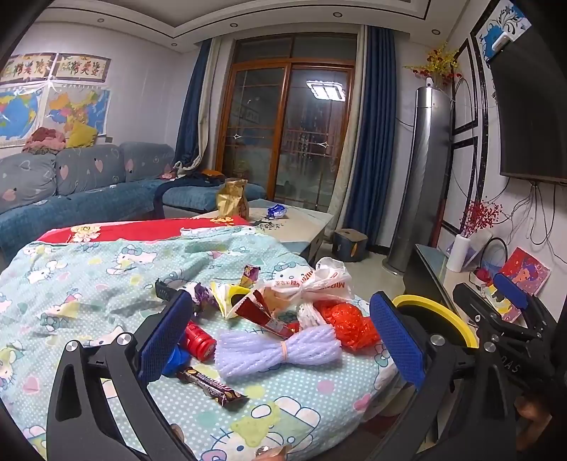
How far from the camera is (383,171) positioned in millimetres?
1943

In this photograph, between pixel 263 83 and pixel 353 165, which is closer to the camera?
pixel 353 165

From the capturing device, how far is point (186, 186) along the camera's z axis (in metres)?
2.01

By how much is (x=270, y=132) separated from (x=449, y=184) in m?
2.12

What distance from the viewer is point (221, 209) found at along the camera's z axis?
46.31 inches

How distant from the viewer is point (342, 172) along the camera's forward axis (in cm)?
206.7

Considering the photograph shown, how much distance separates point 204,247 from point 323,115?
95.12 inches

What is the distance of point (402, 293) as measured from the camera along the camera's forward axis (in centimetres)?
147.8

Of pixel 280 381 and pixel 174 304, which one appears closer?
pixel 174 304

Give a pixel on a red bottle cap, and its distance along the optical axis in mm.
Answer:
(198,340), 226 mm

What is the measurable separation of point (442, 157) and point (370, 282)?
130.3 centimetres

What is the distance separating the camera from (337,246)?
200.1 cm

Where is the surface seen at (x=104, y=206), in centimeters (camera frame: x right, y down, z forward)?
(-155.7, -23.2, 142.6)

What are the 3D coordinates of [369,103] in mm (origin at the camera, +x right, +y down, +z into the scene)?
(870, -1297, 1769)

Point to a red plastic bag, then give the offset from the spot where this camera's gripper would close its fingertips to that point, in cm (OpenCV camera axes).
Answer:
(348,321), offset (9.2, 8.7, 14.4)

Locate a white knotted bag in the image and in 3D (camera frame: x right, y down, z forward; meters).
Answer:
(311,282), at (0.044, 0.073, 0.319)

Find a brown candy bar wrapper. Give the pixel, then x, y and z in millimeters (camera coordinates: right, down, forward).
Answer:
(210, 386), at (-73, 156, 173)

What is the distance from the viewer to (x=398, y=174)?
6.458 ft

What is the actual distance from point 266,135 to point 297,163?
0.54 meters

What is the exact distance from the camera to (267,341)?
23.9 centimetres

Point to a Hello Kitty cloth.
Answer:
(88,283)

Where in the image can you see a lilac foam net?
[276, 349]

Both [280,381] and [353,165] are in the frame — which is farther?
[353,165]
